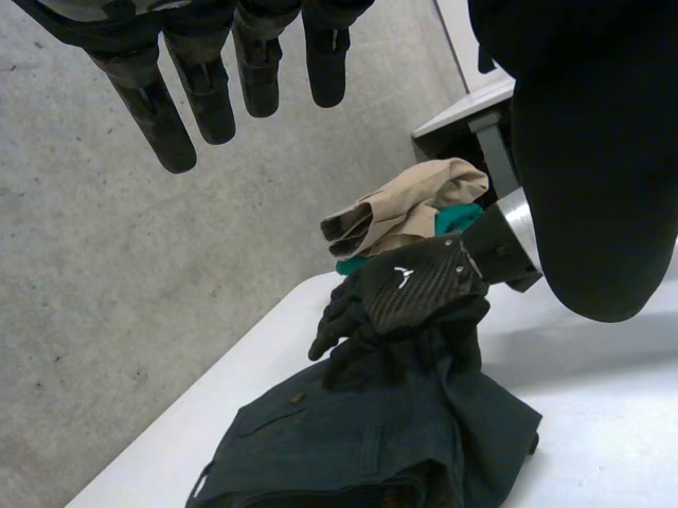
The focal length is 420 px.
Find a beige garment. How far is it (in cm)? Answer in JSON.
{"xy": [394, 216], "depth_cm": 56.7}
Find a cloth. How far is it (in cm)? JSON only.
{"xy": [456, 217], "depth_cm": 62.4}
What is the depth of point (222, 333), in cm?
80.6
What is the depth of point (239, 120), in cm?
95.9
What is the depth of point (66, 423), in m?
0.571
